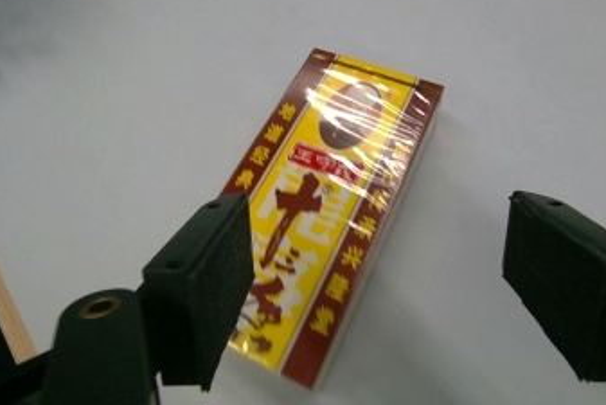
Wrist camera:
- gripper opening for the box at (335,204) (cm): 6
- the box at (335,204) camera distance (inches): 5
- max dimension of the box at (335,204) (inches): 5
